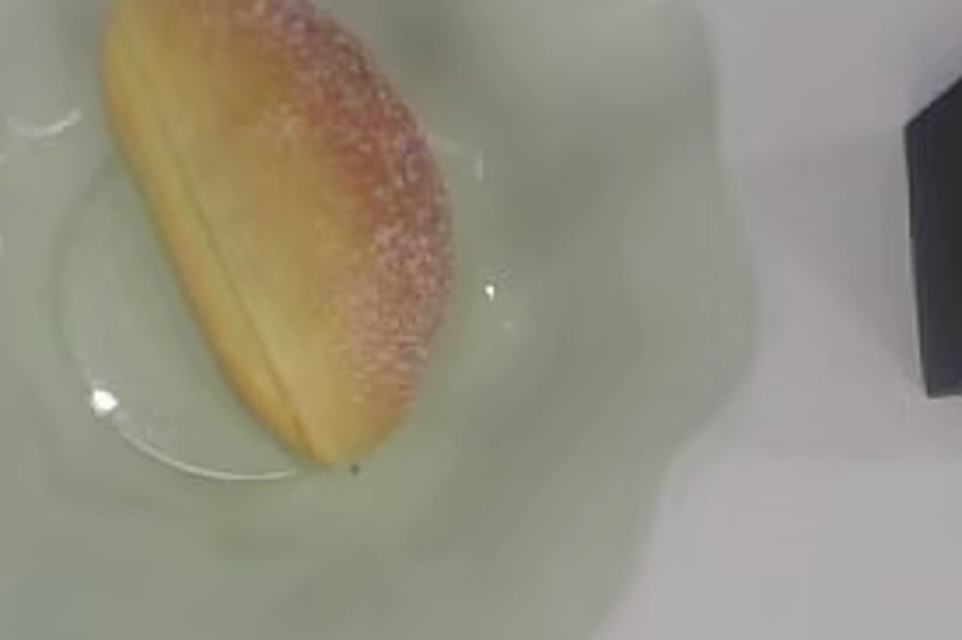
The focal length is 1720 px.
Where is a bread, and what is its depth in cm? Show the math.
Pixel: (281, 166)
Edges: (169, 252), (426, 140)
Apparent size = sqrt((426 - 169)**2 + (252 - 140)**2) = 280 px
Actual size ~ 6.0 cm
Distance = focal length * actual size / apparent size = 1720 * 6.0 / 280 = 36.9 cm
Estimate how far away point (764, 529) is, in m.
0.424
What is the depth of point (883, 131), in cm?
44.2
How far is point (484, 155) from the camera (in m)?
0.422
